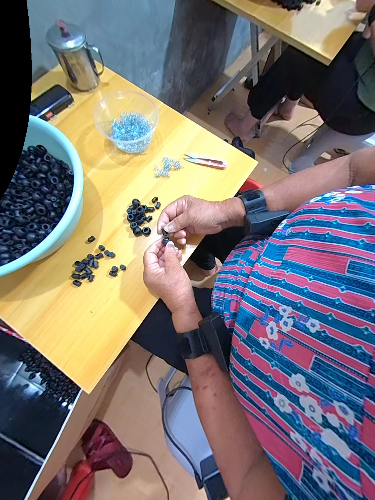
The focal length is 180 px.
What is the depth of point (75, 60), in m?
0.379
